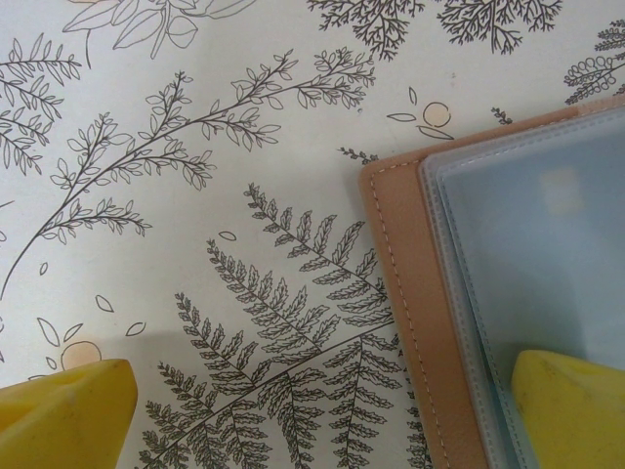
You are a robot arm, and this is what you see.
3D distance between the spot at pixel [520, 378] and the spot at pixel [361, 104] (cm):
8.2
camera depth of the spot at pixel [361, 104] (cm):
10.8
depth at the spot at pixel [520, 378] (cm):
9.1
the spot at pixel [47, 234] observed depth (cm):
11.5
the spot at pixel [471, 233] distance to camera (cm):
9.8
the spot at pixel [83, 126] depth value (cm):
11.5
